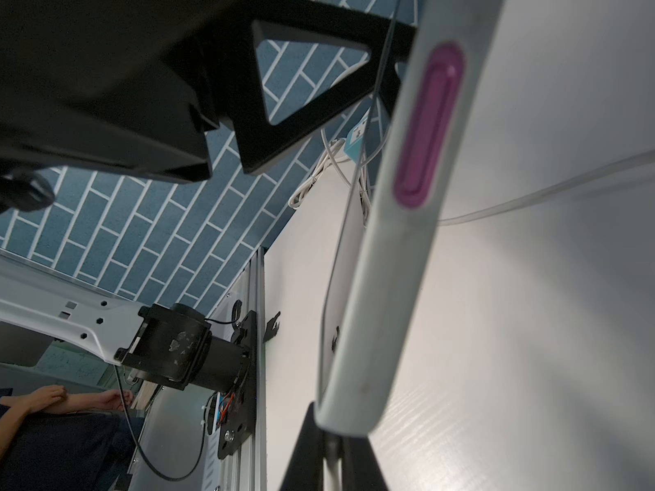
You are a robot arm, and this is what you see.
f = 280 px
Operator: Is the point at [261, 114] nearer to the camera than the point at [564, 299], or the other way round?
[1] the point at [261, 114]
[2] the point at [564, 299]
Robot: [1]
Operator: Which is more close to camera, the point at [640, 398] or the point at [546, 99]?
[1] the point at [546, 99]
[2] the point at [640, 398]
Robot: [2]
Operator: I'd like to know which is nearer the camera: the point at [141, 239] or the point at [548, 100].
[1] the point at [548, 100]
[2] the point at [141, 239]
Robot: [1]
Operator: Distance, the point at [640, 398] to the point at [293, 117]?
[1] 70 millimeters
[2] 265 millimeters
[3] 170 millimeters
[4] 109 millimeters
Robot: [3]
